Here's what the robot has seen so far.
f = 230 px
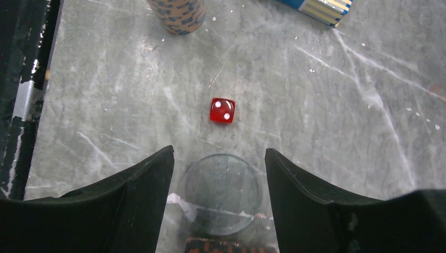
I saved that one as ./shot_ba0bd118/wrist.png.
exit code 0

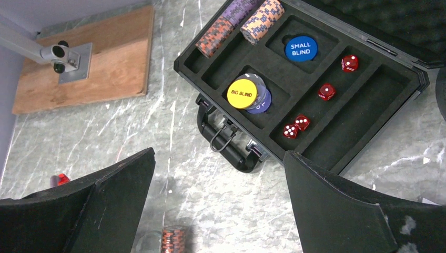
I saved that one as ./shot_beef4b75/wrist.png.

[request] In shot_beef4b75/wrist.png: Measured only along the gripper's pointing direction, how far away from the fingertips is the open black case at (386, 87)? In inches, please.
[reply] 6.4
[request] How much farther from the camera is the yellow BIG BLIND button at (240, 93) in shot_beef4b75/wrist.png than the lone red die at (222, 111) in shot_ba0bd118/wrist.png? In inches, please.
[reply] 7.6
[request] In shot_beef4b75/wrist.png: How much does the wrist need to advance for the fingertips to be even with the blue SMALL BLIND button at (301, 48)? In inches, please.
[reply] 9.7
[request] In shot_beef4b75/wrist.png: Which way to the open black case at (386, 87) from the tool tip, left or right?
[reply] right
